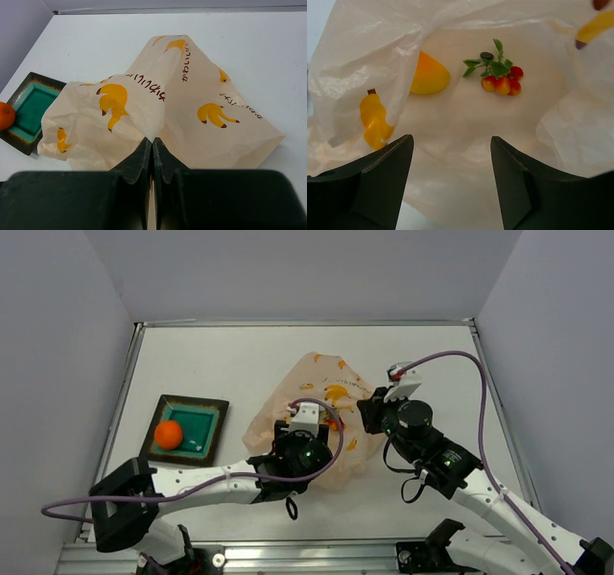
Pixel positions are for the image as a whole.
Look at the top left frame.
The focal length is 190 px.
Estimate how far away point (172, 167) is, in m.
0.084
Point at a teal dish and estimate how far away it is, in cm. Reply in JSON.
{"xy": [29, 106], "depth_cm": 52.7}
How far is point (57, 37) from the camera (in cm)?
66.1
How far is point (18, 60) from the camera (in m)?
0.699
